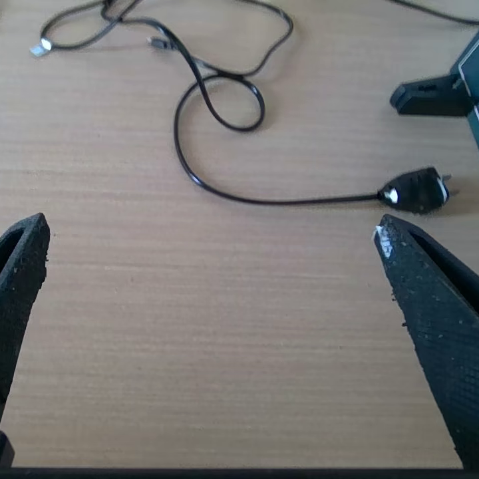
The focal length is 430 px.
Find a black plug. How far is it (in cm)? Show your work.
Position in the image: (415, 193)
Endpoints: (383, 202), (445, 185)
Span in the image = √((445 − 383)² + (202 − 185)²) = 64 px
Actual span ≈ 4.6 cm
Depth = focal length × actual span ÷ span in the image = 430 × 4.6 ÷ 64 = 30.9 cm
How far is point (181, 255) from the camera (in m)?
0.276
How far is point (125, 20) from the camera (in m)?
0.373
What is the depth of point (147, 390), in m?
0.240
